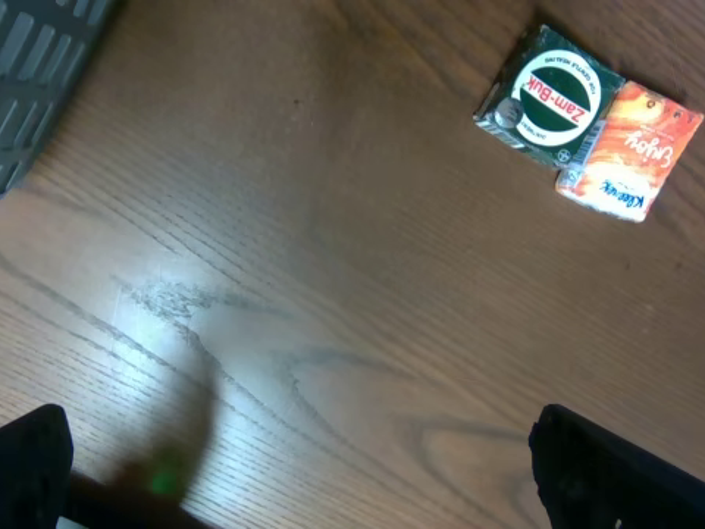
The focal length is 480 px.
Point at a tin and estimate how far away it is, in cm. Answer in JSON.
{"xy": [554, 108], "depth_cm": 28.8}
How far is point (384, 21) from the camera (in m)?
0.297
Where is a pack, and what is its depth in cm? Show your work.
Pixel: (630, 147)
Edge pixels: (599, 135), (667, 175)
Size in pixels = √((667 − 599)² + (175 − 135)²) = 79 px
Physical size ≈ 4.9 cm
Depth = focal length × physical size ÷ size in pixels = 480 × 4.9 ÷ 79 = 29.8 cm
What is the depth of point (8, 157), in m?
0.256
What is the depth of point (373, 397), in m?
0.355
